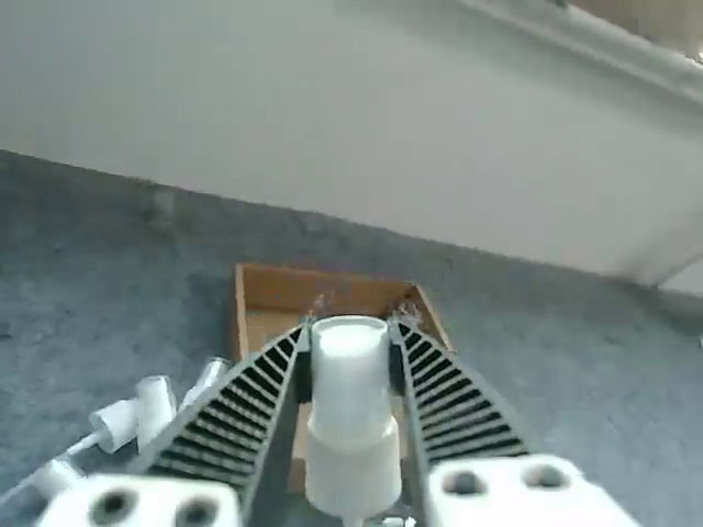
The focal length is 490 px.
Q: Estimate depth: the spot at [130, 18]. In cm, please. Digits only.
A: 38.0
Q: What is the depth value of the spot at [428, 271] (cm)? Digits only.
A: 50.7
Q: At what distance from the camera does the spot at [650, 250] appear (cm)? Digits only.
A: 61.8
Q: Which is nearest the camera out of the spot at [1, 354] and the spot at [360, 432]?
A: spot at [360, 432]
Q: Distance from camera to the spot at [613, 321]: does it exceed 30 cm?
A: Yes
